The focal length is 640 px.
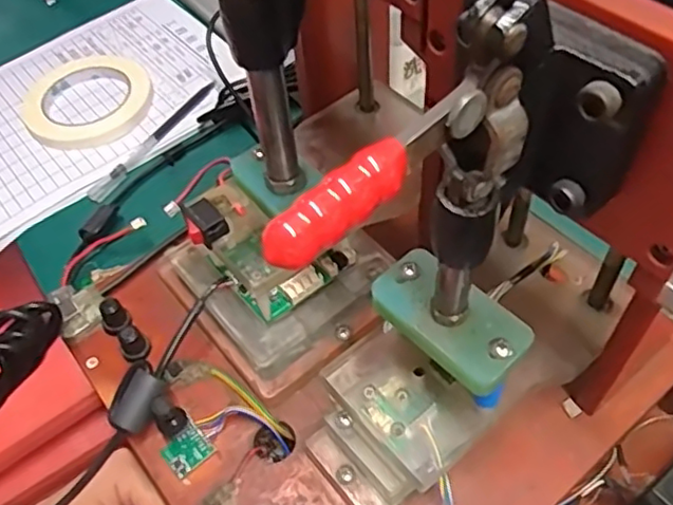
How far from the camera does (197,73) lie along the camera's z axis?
0.59 metres

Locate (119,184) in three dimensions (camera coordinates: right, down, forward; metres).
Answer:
(-0.175, -0.055, 0.517)

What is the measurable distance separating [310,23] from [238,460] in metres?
0.23

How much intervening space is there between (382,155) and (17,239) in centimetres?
43.5

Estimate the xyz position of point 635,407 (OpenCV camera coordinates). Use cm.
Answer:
(14.4, 7.5, 31.1)

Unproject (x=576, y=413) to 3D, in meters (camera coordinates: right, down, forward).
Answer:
(0.116, 0.078, 0.312)

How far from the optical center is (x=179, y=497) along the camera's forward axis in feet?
0.99

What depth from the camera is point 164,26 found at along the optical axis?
2.072ft

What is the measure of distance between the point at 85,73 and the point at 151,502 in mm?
398

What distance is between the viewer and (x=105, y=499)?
347 millimetres

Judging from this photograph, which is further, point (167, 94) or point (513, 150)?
point (167, 94)

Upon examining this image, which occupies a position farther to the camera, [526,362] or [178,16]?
[178,16]

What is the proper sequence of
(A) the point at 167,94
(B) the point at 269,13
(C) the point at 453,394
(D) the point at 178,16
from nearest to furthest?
1. (B) the point at 269,13
2. (C) the point at 453,394
3. (A) the point at 167,94
4. (D) the point at 178,16

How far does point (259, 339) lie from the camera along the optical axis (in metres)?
0.32

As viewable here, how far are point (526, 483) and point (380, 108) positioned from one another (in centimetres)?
20.7

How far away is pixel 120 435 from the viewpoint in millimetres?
314

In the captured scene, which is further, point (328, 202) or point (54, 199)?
point (54, 199)

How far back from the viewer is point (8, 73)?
61.3 centimetres

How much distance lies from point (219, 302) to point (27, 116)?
0.33 meters

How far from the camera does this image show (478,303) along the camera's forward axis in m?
0.25

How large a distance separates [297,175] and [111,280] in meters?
0.14

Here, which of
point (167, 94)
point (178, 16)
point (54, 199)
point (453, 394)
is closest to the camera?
point (453, 394)

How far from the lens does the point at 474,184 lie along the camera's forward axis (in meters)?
0.18
